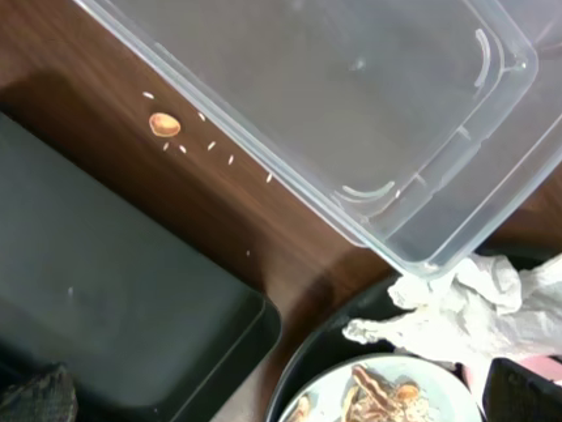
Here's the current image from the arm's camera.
if the hand moves 0.08 m straight ahead, does it still fall short of the plate @ (455,414) Yes.
if the hand moves 0.4 m straight ahead, does it still fall short of the white tissue No.
What's the horizontal offset of the plate @ (455,414) from the tool tip in this view? Give it in metres. Tell me briefly. About 0.148 m right.
What lateral offset separates the white tissue from the gripper's fingertips? Give it in metres. Tell me briefly. Maybe 0.157 m right.
Q: Based on the wrist camera image, which vertical direction must the end effector shift to point directly at the plate @ (455,414)? Tell me briefly. Camera frame says down.
